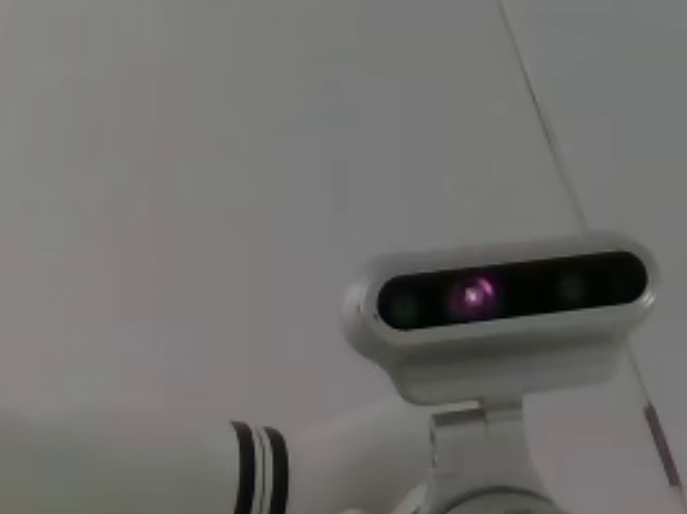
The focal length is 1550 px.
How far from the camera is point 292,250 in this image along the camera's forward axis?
0.72 m

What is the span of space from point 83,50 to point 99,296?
0.11 m

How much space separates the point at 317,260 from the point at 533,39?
145mm

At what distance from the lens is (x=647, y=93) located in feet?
2.39

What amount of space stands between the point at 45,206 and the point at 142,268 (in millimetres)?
51

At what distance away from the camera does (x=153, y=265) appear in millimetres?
725

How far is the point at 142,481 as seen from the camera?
0.47 metres

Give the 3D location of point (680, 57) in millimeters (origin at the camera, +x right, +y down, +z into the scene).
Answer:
(160, -95, 728)

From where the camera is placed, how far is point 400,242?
72.6 cm

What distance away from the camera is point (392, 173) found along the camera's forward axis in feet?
2.38

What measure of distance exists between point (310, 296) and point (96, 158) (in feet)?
0.38

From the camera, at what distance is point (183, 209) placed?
72.6cm

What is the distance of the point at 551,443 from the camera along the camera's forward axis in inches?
28.56

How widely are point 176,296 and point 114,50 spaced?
0.381 feet

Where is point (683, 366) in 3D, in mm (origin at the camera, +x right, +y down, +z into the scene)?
(159, 52, 727)

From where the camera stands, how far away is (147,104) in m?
0.73

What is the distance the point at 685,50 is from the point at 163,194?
9.97 inches

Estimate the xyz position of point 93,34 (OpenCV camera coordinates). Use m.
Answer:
(-0.113, -0.102, 0.727)
